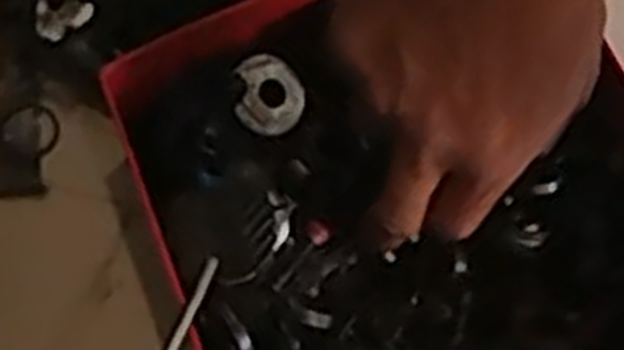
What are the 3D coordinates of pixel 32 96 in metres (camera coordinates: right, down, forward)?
(-0.137, -0.038, 0.591)

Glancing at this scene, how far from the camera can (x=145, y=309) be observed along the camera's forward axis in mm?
553

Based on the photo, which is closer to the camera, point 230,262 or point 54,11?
point 230,262

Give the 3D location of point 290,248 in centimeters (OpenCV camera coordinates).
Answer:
(-0.9, 3.2, 51.4)

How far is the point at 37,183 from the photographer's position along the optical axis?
1.875 ft

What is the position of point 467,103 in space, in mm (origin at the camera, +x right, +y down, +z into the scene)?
(54, -25, 410)

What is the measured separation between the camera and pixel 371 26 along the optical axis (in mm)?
413

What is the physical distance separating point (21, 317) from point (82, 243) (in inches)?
1.75

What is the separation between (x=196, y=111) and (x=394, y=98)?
5.01 inches

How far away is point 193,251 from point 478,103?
15.1cm

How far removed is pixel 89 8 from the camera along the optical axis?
1.861ft

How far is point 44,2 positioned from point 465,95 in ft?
0.795

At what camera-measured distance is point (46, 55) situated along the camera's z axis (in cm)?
56.3

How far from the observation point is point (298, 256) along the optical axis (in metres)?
0.513

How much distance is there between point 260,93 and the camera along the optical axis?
51.7cm

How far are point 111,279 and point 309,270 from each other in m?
0.105

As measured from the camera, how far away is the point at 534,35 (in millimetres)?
396

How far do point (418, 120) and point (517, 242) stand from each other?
0.111 meters

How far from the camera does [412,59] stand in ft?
1.340
